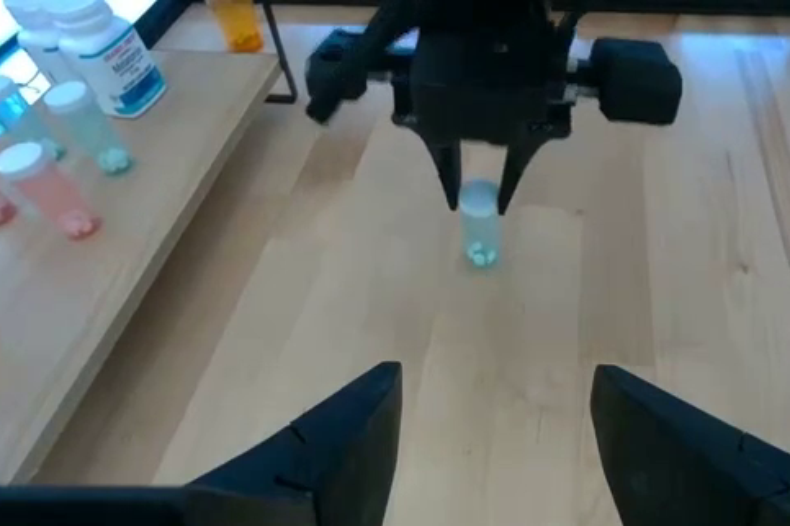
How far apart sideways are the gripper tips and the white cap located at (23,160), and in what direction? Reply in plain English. Taken left-right from the claw, the white cap located at (23,160) is located 26.2 centimetres left.
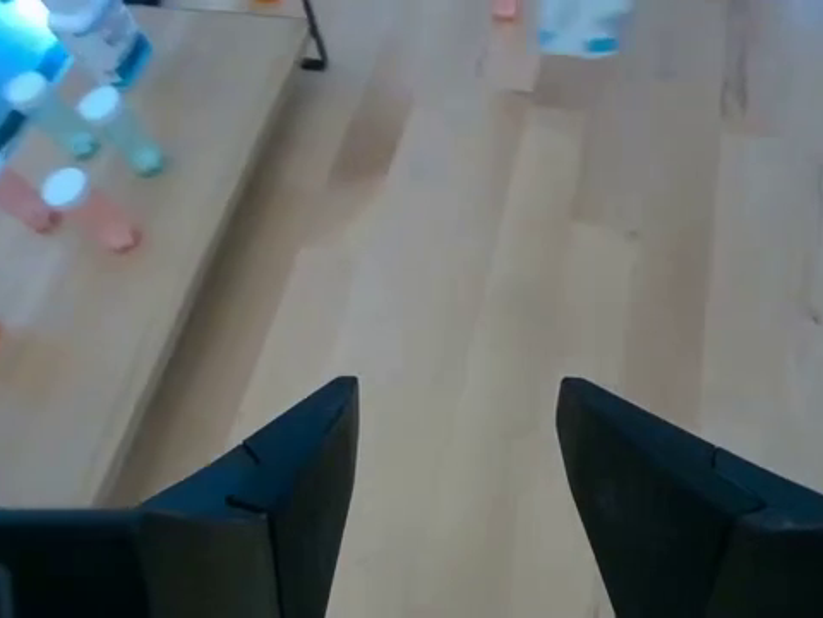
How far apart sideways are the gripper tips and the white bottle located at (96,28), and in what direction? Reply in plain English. Taken left-right from the claw, the white bottle located at (96,28) is located 23.6 centimetres left.
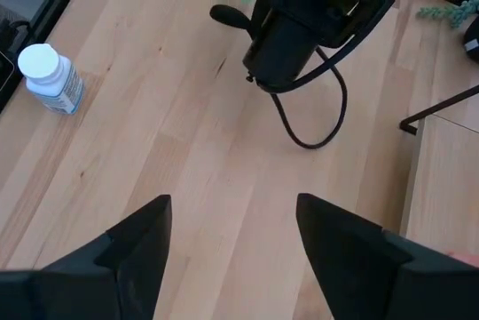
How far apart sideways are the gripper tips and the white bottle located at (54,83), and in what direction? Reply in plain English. Taken left-right from the claw, the white bottle located at (54,83) is located 17.9 centimetres left.
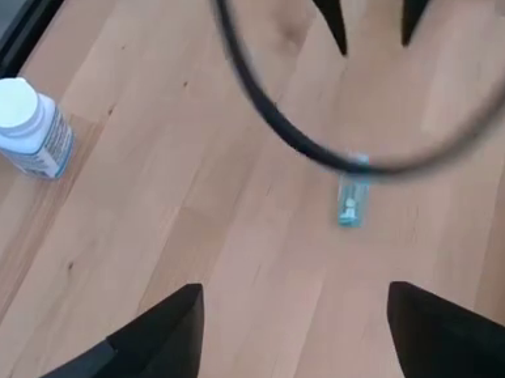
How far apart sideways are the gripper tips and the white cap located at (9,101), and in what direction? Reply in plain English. Taken left-right from the claw, the white cap located at (9,101) is located 18.9 centimetres left.
